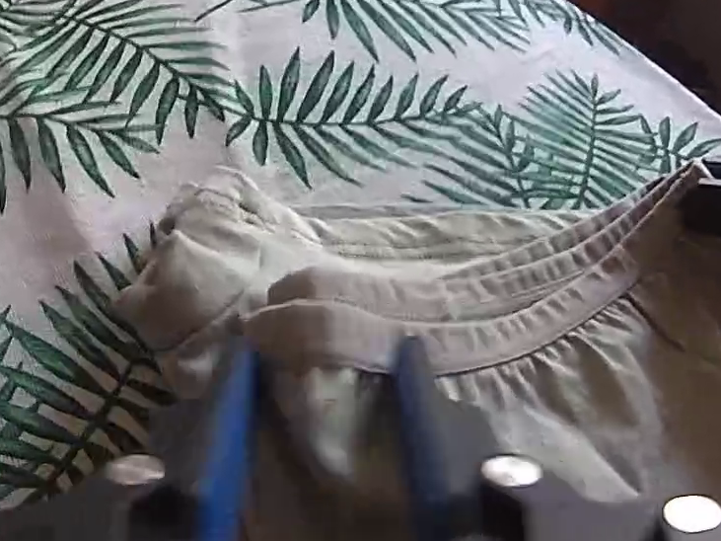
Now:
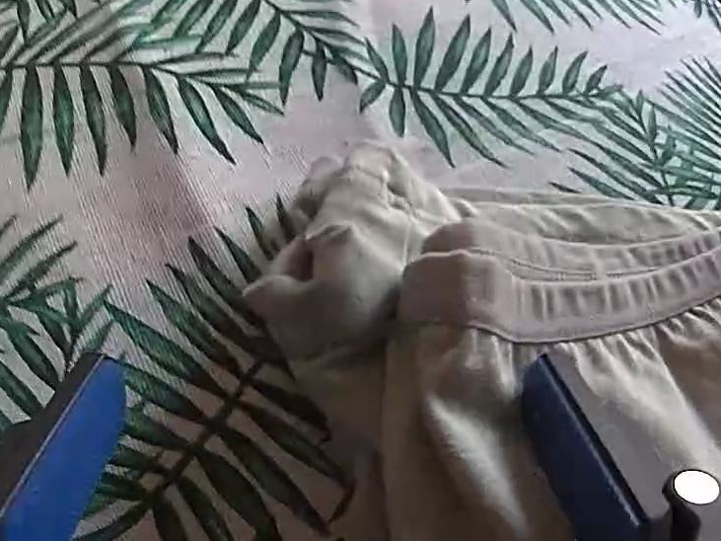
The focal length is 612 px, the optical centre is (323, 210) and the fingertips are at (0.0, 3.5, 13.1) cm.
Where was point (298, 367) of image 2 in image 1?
[161, 362]
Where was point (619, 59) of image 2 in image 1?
[481, 79]
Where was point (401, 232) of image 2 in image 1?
[253, 242]
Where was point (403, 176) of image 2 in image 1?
[255, 197]
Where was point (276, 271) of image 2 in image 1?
[139, 282]
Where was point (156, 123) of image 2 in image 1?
[47, 166]
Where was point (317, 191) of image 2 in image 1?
[175, 212]
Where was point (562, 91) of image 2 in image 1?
[420, 113]
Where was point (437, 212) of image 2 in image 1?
[289, 228]
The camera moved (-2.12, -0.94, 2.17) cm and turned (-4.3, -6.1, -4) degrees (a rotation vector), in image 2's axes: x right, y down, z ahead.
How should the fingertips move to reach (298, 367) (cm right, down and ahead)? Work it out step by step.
Match in image 1: (161, 362)
Lens distortion: too large to triangulate
Depth ≈ 13.7 cm
Right of the camera = (x - centre x) · depth / focal length = (298 - 323) · 13.7 / 612 = -0.6 cm
Down from the camera = (y - centre y) · depth / focal length = (367 - 210) · 13.7 / 612 = 3.5 cm
From the fingertips = (right, down, depth) - fingertips = (-0.6, 3.5, 13.7) - (0.0, 3.5, 13.1) = (-0.6, 0.0, 0.6) cm
Between the fingers? maybe
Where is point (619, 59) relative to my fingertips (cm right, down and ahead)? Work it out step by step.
Match in image 1: (481, 79)
Lens distortion: too large to triangulate
Depth ≈ 22.8 cm
Right of the camera ≈ 12.3 cm
Down from the camera ≈ -6.3 cm
From the fingertips = (right, down, depth) - fingertips = (12.3, -6.3, 22.8) - (0.0, 3.5, 13.1) = (12.3, -9.8, 9.7) cm
Between the fingers? no
